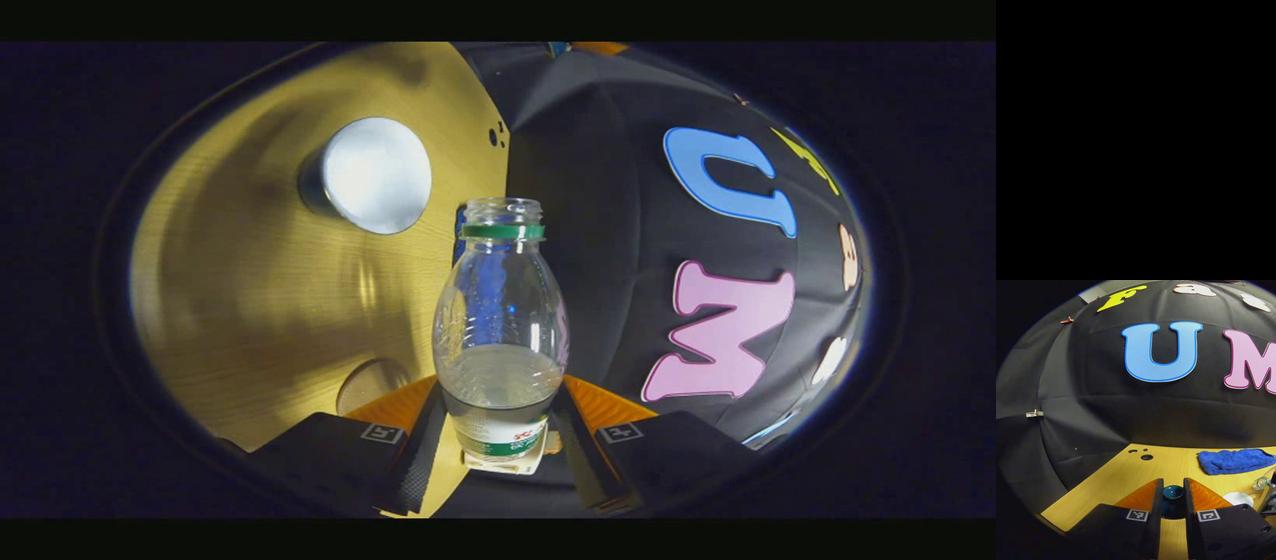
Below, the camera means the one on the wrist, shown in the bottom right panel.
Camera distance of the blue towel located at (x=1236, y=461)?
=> 31.0 centimeters.
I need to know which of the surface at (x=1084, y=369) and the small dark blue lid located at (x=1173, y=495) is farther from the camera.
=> The surface at (x=1084, y=369).
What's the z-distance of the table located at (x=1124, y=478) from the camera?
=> 35.4 centimeters.
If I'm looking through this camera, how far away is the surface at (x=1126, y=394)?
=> 50.8 centimeters.
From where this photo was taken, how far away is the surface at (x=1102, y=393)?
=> 54.5 centimeters.
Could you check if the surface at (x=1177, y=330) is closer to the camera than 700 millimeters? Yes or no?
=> Yes.
